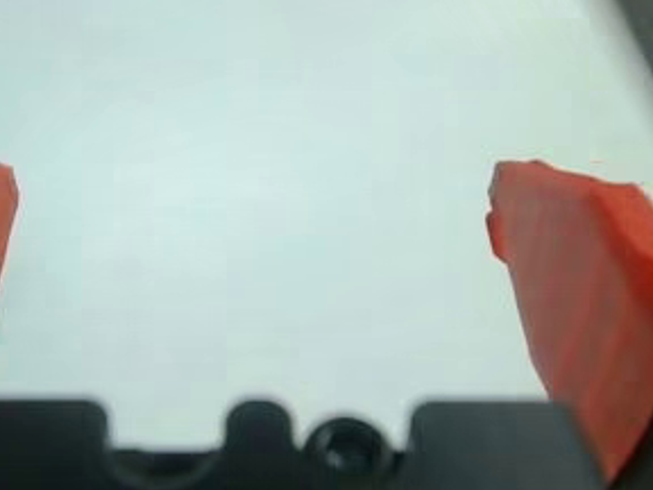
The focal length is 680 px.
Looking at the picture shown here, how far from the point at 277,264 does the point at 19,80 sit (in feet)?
0.413

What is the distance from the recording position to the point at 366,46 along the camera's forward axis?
384 mm

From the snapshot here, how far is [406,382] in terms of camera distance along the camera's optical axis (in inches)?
12.31

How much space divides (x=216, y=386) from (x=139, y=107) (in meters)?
0.117

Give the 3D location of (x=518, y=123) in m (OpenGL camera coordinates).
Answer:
(0.123, 0.079, -0.457)

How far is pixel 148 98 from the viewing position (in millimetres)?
275

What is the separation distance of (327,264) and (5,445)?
0.254 meters

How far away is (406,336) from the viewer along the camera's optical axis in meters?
0.323

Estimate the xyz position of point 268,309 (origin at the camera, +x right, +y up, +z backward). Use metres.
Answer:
(-0.024, -0.027, -0.277)

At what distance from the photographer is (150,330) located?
0.789 feet

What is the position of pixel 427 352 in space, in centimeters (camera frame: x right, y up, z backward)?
(4.7, -5.1, -32.7)

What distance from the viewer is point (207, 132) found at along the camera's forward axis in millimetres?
289

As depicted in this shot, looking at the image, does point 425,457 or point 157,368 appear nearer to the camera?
point 425,457

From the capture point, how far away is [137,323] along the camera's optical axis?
23.8 cm

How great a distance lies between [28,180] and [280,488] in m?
0.208

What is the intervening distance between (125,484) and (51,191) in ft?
0.665

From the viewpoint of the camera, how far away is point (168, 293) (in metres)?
0.250

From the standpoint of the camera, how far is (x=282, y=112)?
0.323 metres

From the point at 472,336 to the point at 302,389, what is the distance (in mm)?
115
